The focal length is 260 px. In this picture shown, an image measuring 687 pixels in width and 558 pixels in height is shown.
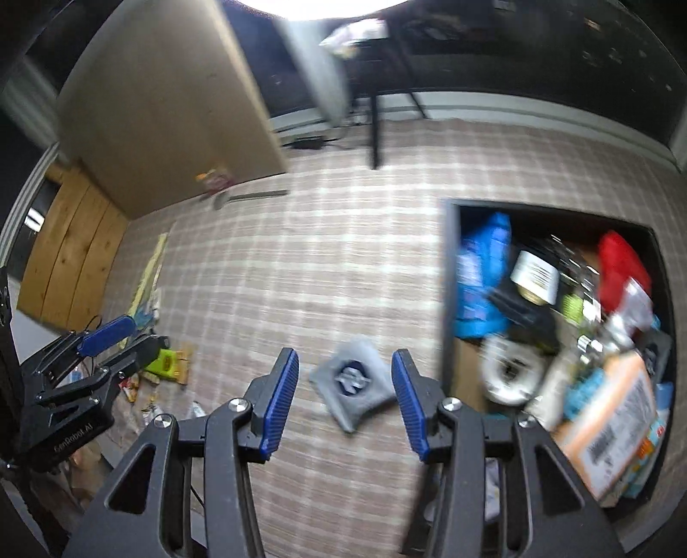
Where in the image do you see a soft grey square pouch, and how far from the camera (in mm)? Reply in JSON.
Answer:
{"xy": [354, 386], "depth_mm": 237}

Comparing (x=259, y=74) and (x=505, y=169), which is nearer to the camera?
(x=505, y=169)

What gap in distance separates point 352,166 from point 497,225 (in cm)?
21.9

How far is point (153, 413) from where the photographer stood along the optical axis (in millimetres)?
292

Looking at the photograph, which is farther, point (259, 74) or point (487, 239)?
point (259, 74)

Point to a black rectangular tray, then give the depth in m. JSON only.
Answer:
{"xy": [449, 274], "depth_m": 0.214}

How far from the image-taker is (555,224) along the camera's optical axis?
211 mm

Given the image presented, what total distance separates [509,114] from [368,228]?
336mm

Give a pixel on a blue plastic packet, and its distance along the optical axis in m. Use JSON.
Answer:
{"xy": [480, 274], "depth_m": 0.235}

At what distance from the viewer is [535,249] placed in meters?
0.224

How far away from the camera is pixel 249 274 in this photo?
33.4cm

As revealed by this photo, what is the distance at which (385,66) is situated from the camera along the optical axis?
12.62 inches

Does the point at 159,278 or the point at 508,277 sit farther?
the point at 159,278

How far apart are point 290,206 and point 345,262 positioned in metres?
0.129

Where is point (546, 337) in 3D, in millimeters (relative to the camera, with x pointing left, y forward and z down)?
(-154, 154, 38)

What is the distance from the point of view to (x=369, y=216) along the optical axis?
313 millimetres

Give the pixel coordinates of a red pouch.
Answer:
(618, 266)

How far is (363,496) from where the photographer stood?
0.656 ft

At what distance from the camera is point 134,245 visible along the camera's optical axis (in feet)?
1.590

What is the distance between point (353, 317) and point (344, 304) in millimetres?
18

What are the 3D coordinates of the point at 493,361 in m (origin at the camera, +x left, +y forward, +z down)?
(-0.118, 0.180, 0.059)
